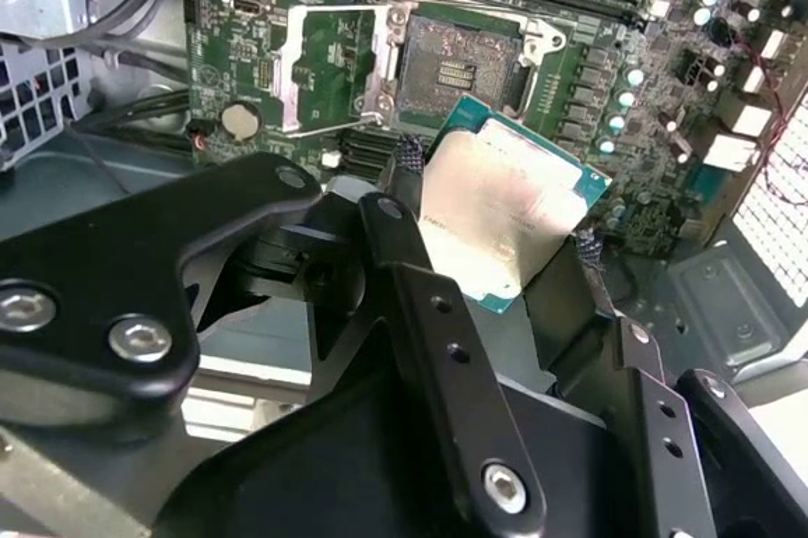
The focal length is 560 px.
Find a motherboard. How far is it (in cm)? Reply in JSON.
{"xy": [340, 34], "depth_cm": 28.6}
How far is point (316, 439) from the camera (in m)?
0.064
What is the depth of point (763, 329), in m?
0.246
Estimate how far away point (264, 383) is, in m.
0.220
